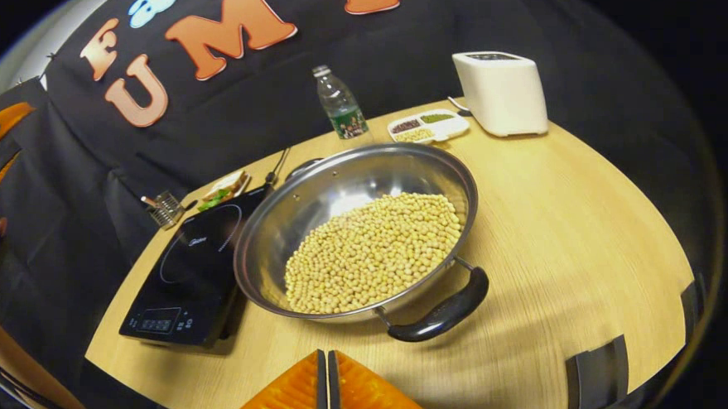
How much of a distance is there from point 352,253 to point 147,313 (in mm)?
318

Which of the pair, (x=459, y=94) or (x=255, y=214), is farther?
(x=459, y=94)

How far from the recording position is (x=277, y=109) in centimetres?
71.4

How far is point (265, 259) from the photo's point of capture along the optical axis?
0.276 m

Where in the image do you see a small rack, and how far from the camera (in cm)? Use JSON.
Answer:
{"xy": [166, 207], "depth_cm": 58.6}

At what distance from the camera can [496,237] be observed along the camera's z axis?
0.246m

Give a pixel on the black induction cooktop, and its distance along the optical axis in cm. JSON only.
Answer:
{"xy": [194, 267], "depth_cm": 32.8}

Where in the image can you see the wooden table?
(567, 242)

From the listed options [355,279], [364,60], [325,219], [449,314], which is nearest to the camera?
[449,314]

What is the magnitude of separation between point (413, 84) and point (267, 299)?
28.80 inches

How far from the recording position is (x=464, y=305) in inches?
5.34

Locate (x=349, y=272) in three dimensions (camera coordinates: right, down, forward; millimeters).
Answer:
(-13, 74, 255)

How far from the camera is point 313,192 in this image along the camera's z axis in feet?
1.129

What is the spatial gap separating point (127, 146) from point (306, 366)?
1030 mm

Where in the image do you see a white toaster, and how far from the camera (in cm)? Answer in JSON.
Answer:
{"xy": [502, 93], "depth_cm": 35.7}

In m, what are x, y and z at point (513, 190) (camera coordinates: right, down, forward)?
(0.180, -0.028, 0.294)

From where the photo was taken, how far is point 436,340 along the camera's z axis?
0.180m

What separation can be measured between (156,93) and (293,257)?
0.793 meters

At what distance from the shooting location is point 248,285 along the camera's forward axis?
0.209 m

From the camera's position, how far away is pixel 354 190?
1.136 feet

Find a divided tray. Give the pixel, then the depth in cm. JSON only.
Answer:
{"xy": [426, 126], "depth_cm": 48.6}

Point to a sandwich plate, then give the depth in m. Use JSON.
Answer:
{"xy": [224, 188], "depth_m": 0.580}

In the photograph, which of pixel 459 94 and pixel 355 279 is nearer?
pixel 355 279
